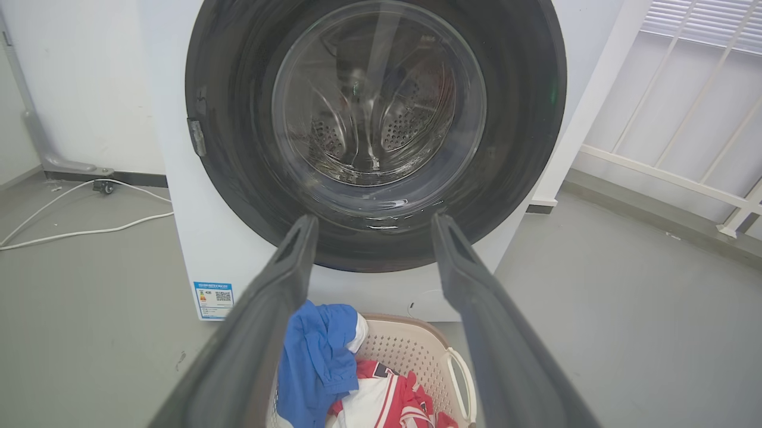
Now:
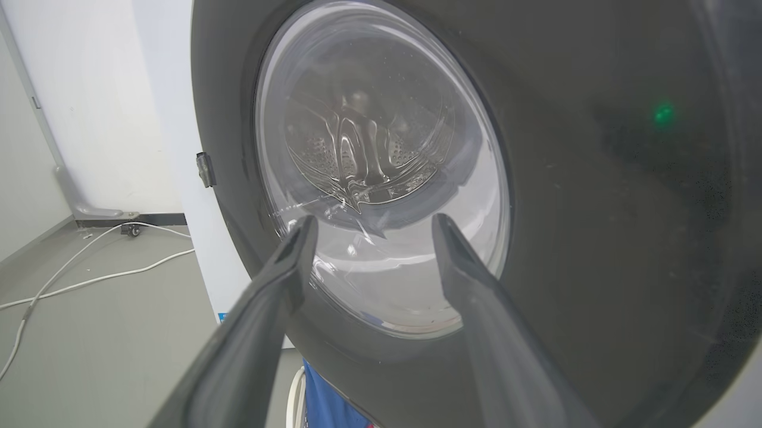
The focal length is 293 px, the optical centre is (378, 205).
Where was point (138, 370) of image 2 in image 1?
[106, 331]
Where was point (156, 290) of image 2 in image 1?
[128, 252]
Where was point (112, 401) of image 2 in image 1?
[77, 361]
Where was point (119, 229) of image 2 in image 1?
[91, 185]
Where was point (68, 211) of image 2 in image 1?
[36, 160]
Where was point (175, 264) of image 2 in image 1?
[151, 226]
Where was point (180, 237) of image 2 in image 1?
[158, 200]
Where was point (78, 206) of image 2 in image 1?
[48, 156]
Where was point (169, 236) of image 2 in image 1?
[146, 198]
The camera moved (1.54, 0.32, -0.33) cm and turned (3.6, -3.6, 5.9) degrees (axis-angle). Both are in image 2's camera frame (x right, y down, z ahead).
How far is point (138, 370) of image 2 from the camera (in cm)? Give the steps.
In image 1: (106, 331)
Lens distortion: too large to triangulate
Estimated depth ≈ 60.8 cm
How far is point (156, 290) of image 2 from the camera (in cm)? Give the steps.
In image 1: (128, 252)
Lens distortion: small
With the camera's turn undone = (128, 252) rotated by (-3.6, 3.6, -5.9) degrees = (162, 292)
Parallax in x = 162 - 156 = 6 px, too small to triangulate
Estimated depth ≈ 81.6 cm
